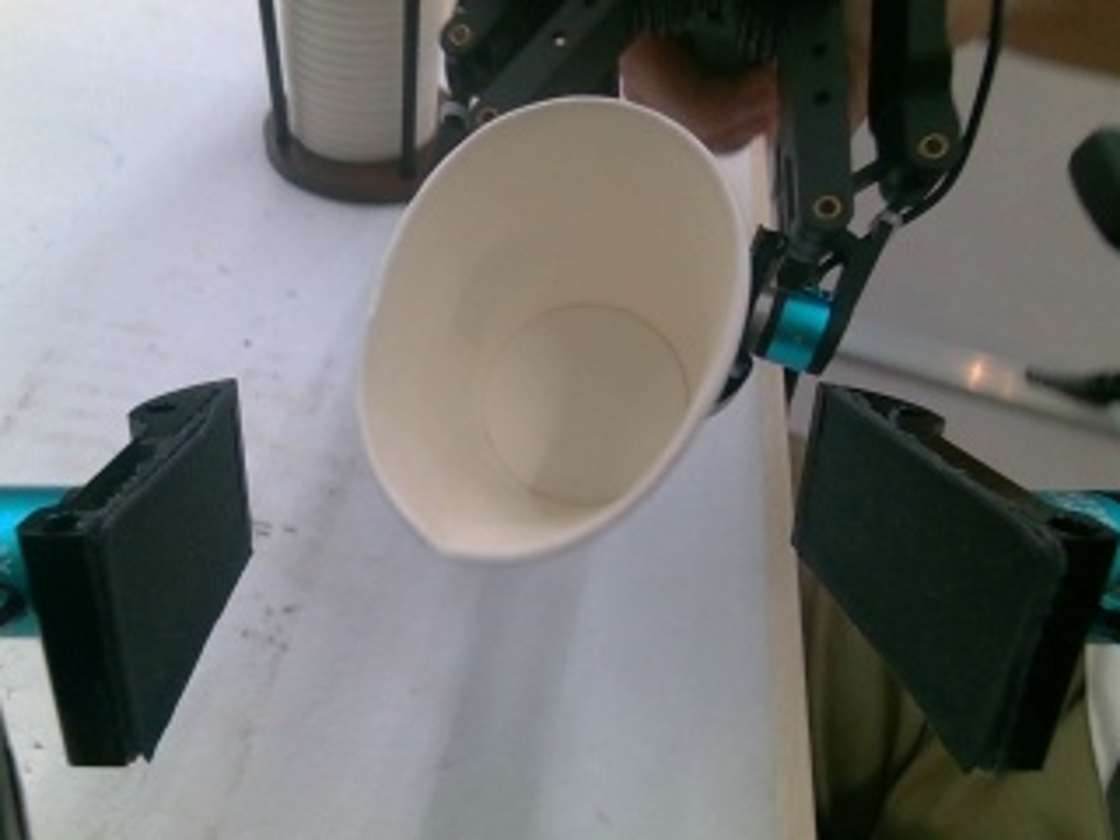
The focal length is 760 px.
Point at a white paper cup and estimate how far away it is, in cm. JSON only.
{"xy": [554, 327], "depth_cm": 14.8}
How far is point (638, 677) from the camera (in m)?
0.222
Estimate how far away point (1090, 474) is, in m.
1.082
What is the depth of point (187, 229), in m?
0.335
